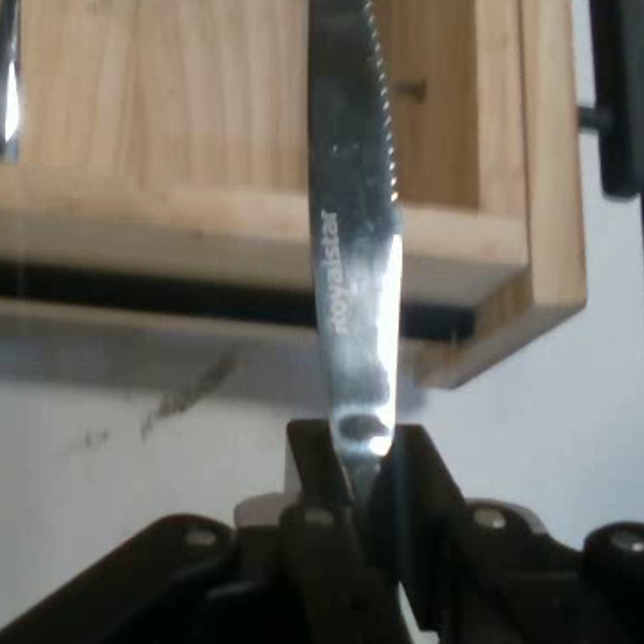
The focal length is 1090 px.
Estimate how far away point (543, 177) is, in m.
0.333
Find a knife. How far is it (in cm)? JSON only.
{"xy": [354, 217], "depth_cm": 17.9}
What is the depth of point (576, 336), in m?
0.441
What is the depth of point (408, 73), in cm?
40.8
